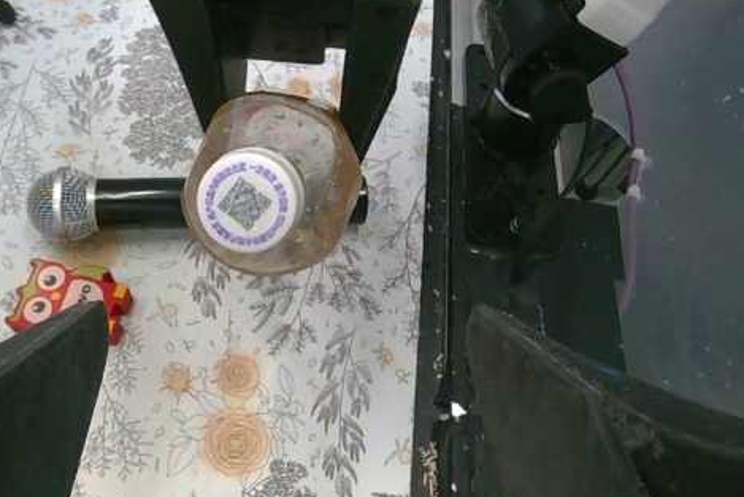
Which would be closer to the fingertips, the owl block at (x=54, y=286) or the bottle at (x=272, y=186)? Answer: the bottle
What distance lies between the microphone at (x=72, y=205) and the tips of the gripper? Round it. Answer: approx. 0.29 metres
